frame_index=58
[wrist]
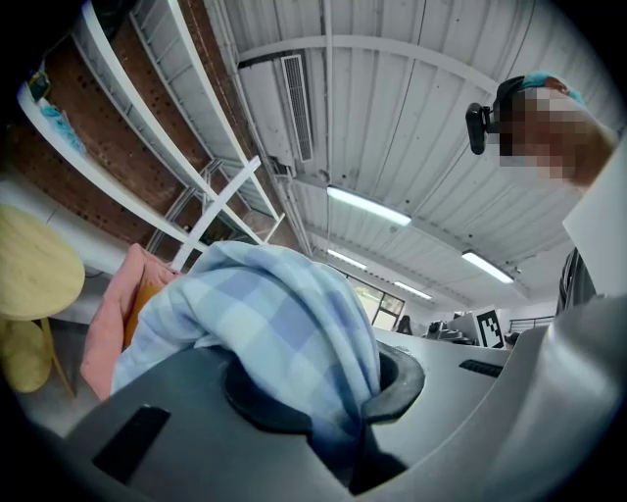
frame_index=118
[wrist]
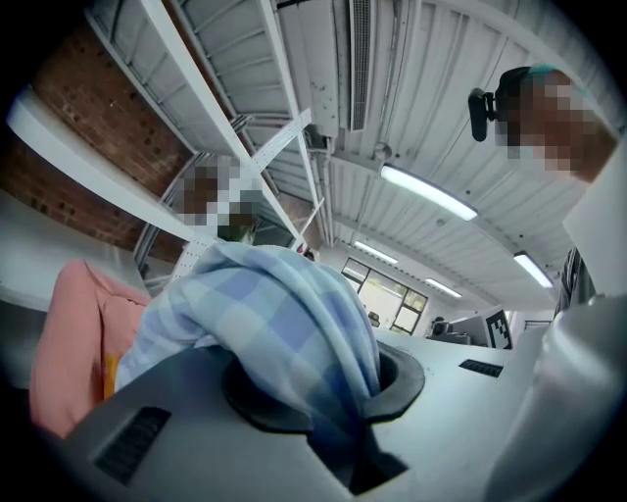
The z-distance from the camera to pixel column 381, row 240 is 3.45 metres.
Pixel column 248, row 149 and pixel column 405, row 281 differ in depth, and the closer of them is pixel column 248, row 149.
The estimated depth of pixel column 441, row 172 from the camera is 1.34 metres.
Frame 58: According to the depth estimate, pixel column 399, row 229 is 2.56 metres from the camera.
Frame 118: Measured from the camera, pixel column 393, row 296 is 5.02 metres away.
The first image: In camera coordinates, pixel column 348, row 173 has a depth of 2.00 metres.
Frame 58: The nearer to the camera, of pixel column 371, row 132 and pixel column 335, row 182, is pixel column 371, row 132.
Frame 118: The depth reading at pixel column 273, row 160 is 1.23 metres.
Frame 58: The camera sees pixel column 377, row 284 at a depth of 5.58 metres.
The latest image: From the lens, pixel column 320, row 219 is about 3.80 metres away.
